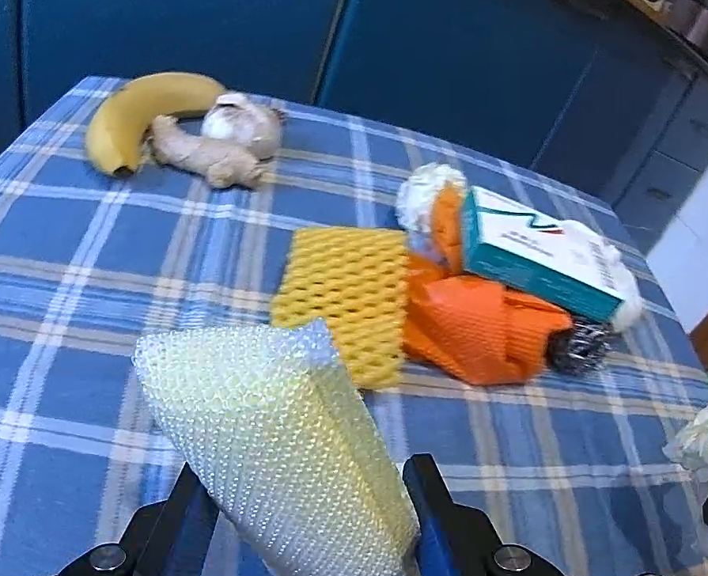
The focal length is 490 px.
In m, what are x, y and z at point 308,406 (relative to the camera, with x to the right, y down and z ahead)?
(-0.008, 0.021, 0.086)

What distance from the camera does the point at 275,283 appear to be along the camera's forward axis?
0.245 metres

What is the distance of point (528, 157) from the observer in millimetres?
867

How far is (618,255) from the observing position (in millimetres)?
306

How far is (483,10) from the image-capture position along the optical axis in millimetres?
601

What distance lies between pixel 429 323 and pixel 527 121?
69.8cm

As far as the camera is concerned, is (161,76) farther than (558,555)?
Yes

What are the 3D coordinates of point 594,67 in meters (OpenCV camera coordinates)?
(0.439, -0.406, 0.745)

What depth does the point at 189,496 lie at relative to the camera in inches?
3.42

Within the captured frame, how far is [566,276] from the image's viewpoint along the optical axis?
0.224 metres

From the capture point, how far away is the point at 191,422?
0.276 ft

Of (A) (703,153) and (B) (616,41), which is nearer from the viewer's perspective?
(B) (616,41)

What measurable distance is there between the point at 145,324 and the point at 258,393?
0.140 metres

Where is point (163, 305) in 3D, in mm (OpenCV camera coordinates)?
(-88, 7, 214)

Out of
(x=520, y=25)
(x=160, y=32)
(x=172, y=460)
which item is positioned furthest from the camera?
(x=520, y=25)

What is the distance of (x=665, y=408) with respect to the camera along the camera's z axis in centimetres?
27.7

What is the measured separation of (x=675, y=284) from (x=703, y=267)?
0.121m

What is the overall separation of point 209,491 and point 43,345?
0.134 m

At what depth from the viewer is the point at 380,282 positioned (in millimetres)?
220

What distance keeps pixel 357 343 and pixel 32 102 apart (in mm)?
519

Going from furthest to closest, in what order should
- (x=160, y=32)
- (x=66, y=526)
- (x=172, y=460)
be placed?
(x=160, y=32) → (x=172, y=460) → (x=66, y=526)

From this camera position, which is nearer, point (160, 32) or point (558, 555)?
point (558, 555)

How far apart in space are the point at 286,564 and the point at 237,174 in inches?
9.32
